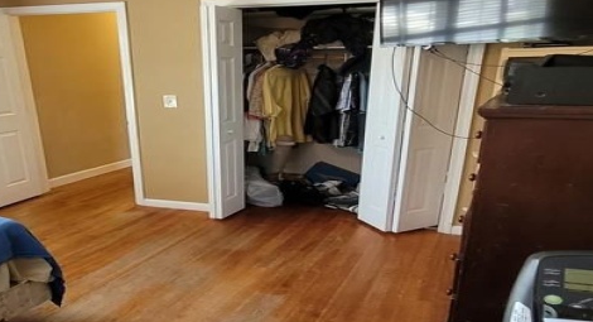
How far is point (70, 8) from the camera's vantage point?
319 cm

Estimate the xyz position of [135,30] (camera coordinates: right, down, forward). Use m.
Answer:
(-1.39, -1.10, 3.20)

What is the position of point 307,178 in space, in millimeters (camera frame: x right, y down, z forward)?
(49, 179, 4079)

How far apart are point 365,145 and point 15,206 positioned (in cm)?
326

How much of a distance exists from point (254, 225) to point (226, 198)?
13.2 inches

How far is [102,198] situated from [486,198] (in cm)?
343

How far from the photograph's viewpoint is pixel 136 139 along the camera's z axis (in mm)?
3462

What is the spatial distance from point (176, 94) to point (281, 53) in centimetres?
102

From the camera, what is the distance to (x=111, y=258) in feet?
8.59

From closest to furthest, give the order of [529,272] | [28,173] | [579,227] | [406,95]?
[529,272] → [579,227] → [406,95] → [28,173]

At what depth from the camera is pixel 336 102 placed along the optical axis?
3.68 meters

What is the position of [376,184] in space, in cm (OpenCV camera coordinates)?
(58, 19, 331)

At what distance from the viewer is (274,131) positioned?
12.1 feet

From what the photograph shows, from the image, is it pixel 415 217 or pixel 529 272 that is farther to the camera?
pixel 415 217

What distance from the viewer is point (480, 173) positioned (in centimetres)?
162

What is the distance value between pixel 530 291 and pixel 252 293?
1.66 metres

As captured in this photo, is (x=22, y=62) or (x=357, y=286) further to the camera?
(x=22, y=62)

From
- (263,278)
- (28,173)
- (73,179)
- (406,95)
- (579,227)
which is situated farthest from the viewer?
(73,179)

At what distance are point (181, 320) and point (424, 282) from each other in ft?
4.89

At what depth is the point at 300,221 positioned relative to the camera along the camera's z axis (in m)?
3.48

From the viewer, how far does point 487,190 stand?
162cm

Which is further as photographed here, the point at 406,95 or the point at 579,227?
the point at 406,95

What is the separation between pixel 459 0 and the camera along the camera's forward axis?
241 cm
